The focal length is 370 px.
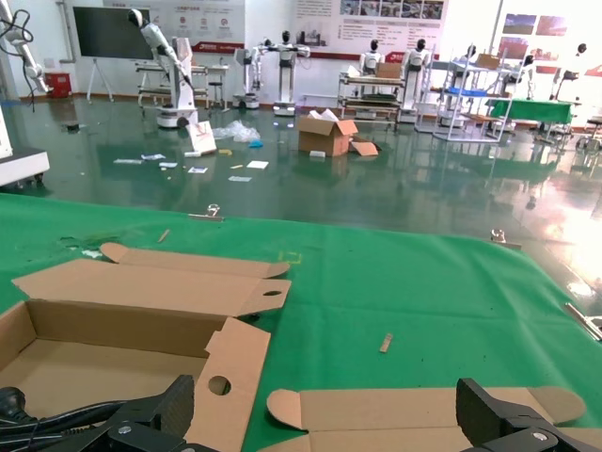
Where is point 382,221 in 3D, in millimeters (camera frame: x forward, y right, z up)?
(2684, 576, 49)

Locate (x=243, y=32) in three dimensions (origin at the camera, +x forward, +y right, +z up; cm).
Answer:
(535.7, -87.6, 286.6)

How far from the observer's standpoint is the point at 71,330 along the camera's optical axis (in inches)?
16.15

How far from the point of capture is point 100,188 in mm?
2932

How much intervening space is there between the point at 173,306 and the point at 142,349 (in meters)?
0.062

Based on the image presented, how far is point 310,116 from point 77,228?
369.2 cm

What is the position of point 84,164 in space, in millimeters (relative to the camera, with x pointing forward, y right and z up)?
(3413, -2043, 599)

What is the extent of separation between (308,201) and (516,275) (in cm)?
239.7

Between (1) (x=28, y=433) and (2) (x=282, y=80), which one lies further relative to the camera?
(2) (x=282, y=80)

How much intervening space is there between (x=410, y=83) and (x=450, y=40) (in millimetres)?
797

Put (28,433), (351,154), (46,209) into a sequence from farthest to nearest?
1. (351,154)
2. (46,209)
3. (28,433)

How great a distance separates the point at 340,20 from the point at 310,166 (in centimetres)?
291.5

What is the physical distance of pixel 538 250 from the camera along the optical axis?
7.752ft

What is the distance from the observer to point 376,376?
398 mm

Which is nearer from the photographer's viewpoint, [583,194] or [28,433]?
[28,433]

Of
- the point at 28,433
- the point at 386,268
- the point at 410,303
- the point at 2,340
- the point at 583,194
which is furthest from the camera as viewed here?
the point at 583,194

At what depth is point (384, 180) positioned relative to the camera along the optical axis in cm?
346.5

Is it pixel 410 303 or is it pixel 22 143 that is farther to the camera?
pixel 22 143

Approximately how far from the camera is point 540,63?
491.6 cm

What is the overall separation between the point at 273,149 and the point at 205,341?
3.967 metres

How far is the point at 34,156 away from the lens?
8.643 feet

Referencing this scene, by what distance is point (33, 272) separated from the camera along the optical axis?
534 mm

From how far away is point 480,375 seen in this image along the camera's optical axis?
15.94 inches
